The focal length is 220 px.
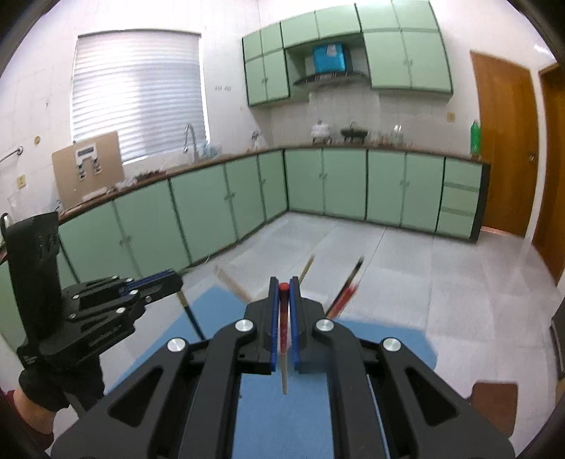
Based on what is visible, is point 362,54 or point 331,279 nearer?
point 331,279

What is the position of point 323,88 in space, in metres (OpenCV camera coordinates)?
(0.481, -1.694, 2.144)

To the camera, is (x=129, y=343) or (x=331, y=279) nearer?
(x=129, y=343)

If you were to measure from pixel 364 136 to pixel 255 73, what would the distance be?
4.961 feet

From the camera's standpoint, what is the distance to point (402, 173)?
5.418 ft

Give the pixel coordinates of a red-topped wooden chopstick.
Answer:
[283,350]

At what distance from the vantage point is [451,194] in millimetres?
1430

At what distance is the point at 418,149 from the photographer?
148.4 cm

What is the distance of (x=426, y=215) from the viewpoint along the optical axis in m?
1.66

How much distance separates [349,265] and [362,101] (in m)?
1.81

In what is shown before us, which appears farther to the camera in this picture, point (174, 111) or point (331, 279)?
point (174, 111)

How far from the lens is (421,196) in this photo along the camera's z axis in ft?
5.31

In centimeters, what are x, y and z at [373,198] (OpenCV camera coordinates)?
(85.6, -30.7, 191.9)

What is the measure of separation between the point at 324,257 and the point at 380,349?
5.240 feet

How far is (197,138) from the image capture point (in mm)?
1959

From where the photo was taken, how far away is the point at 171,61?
1.43 m

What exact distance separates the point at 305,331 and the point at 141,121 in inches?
83.51

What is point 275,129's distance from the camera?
109.73 inches
